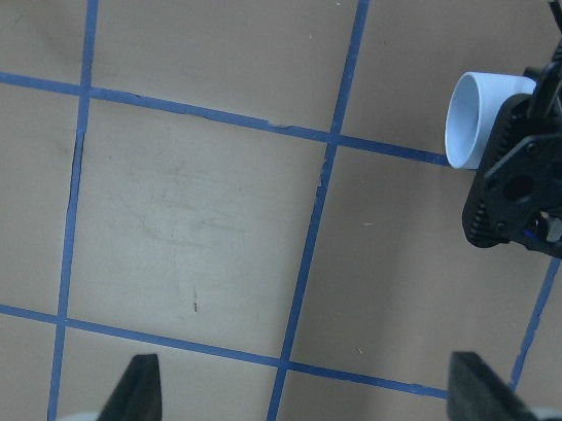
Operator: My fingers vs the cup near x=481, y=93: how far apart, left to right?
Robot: It comes to 14.0cm right.
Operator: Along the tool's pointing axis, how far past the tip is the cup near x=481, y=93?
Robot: 22.4cm in the pointing direction.
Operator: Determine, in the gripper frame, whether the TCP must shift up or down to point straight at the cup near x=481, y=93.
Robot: The gripper should go up.
